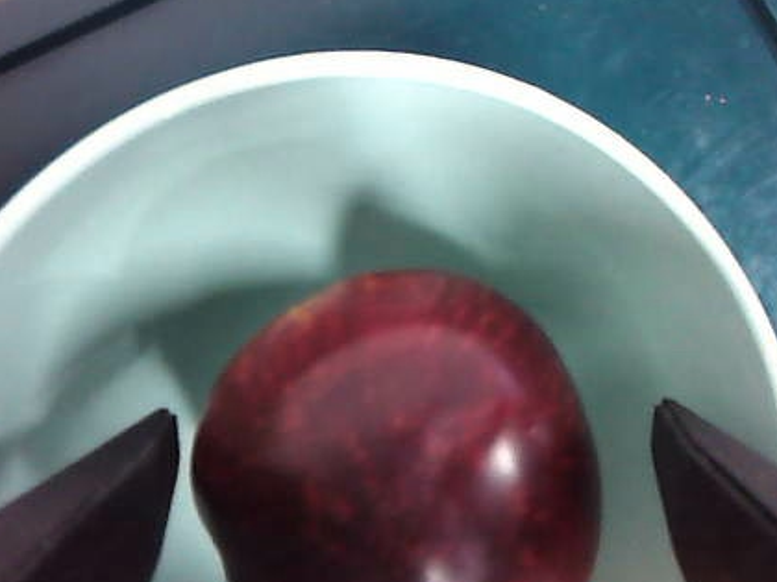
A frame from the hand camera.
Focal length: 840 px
Q: The bowl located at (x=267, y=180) — how far ahead of the fingertips along the approach axis, in millimetres?
A: 29 millimetres more.
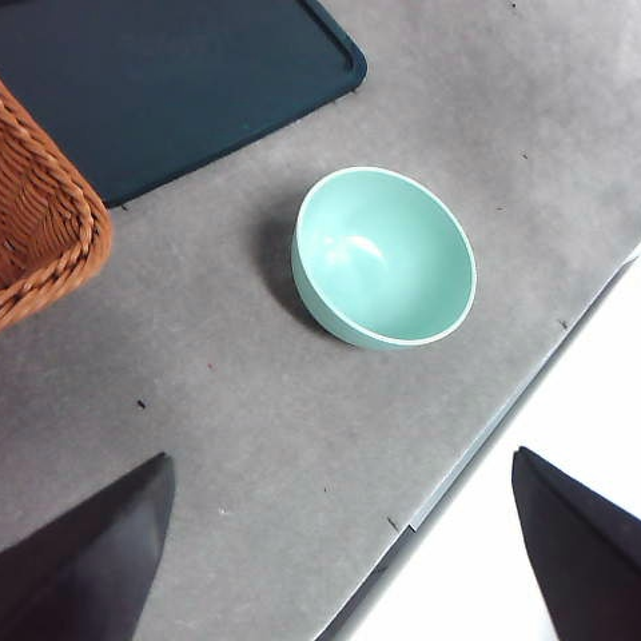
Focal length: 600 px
Q: The wicker basket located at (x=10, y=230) — how far ahead of the fingertips along the approach axis, in millimetres?
A: 210 millimetres more.
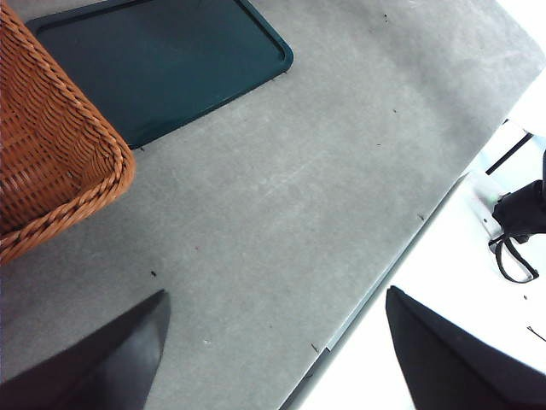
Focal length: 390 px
Q: The wicker basket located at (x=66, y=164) — how far ahead of the fingertips along the approach axis, in millimetres?
A: 211 millimetres more.
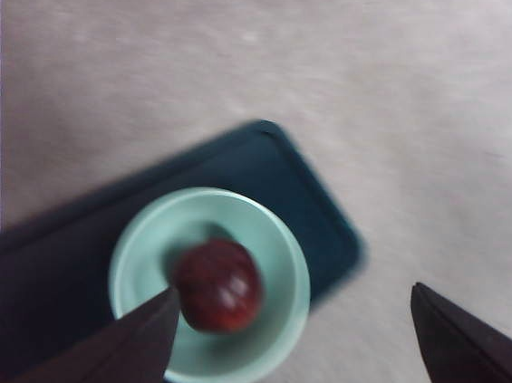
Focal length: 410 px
Q: The bowl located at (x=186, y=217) — how far ahead of the fingertips along the approach axis, in millimetres?
A: 166 millimetres more.
